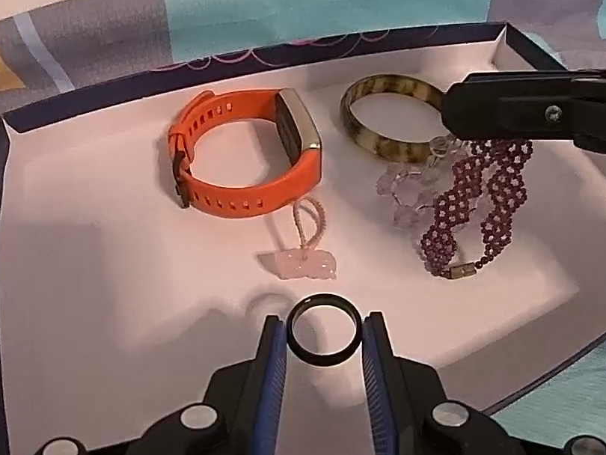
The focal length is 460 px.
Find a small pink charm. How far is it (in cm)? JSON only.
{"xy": [293, 264], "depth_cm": 16.7}
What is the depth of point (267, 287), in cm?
16.2
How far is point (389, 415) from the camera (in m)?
0.08
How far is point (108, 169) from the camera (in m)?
0.19
